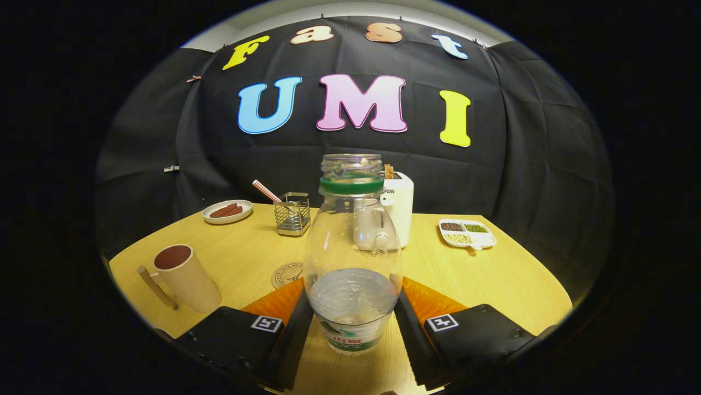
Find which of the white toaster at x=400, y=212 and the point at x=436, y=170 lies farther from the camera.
The point at x=436, y=170.
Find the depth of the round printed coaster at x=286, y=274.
25.2 cm.
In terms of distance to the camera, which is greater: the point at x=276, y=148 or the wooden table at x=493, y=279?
The point at x=276, y=148.
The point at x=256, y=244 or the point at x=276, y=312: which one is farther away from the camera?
The point at x=256, y=244.
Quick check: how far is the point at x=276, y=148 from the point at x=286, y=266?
55.6 cm.
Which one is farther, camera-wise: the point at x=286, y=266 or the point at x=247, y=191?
The point at x=247, y=191.
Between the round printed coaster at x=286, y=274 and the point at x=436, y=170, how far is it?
63.5 cm.
